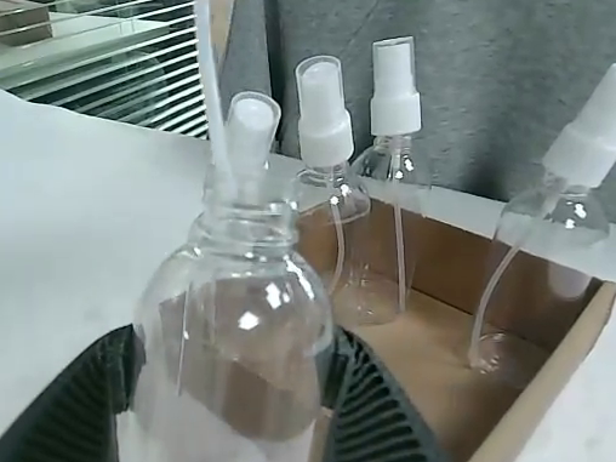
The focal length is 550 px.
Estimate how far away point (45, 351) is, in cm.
31.3
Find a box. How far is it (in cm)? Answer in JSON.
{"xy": [483, 418], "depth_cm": 26.9}
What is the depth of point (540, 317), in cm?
26.3
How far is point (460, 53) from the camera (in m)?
0.374
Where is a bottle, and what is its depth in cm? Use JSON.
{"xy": [391, 170], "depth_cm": 26.8}
